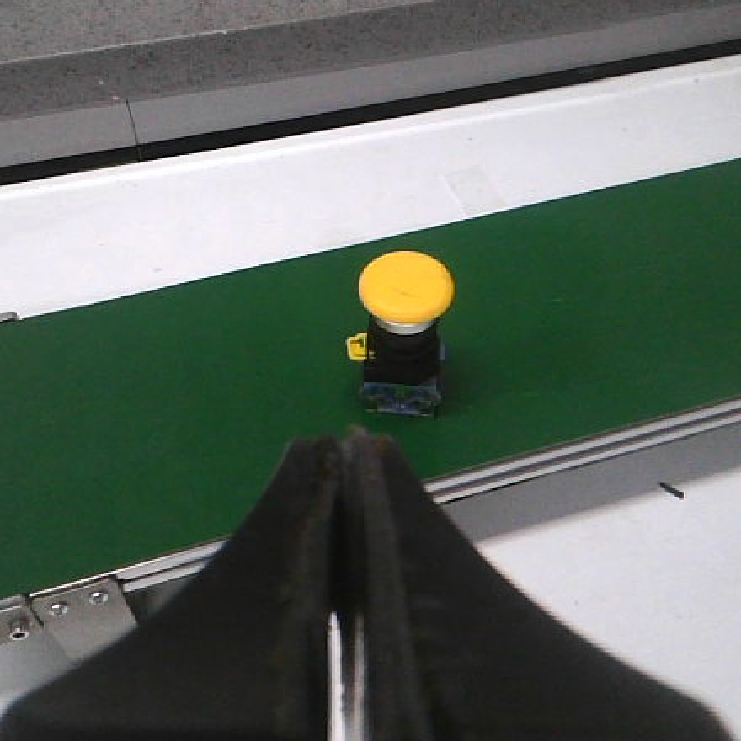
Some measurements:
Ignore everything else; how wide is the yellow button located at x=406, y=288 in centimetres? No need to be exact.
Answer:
To fit around the yellow button located at x=406, y=288, the fingers should spread 4cm.
